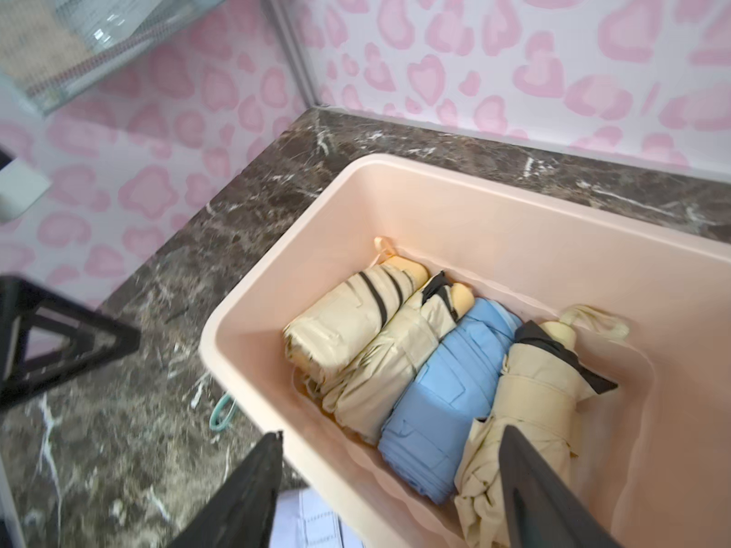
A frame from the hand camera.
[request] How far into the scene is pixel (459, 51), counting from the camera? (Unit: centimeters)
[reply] 45 centimeters
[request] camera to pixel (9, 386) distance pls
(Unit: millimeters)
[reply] 150 millimeters
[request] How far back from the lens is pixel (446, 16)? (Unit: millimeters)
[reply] 434 millimeters
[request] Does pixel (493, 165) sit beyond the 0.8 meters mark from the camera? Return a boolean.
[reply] False
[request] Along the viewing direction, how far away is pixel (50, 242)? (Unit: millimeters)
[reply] 468 millimeters
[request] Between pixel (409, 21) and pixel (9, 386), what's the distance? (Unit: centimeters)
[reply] 57 centimeters
